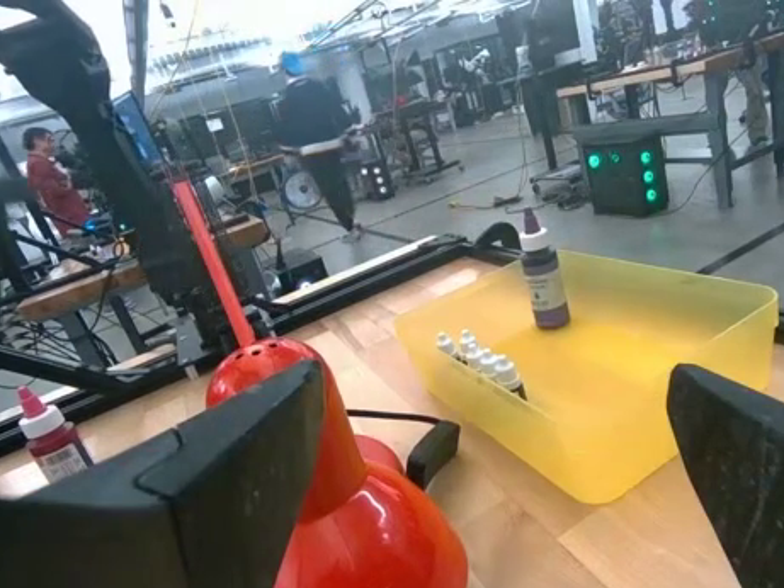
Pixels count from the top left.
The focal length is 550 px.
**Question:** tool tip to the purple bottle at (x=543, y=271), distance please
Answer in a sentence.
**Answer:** The distance separating the purple bottle at (x=543, y=271) from the fingertips is 42.0cm.

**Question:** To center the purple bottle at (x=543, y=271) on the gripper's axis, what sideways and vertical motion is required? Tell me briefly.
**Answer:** The gripper should go 7.8cm right and 9.4cm down.

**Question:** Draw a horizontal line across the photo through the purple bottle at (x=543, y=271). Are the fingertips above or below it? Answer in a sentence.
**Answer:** In the photo, the fingertips are below the purple bottle at (x=543, y=271).

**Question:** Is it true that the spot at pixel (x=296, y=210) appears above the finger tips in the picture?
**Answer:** Yes.

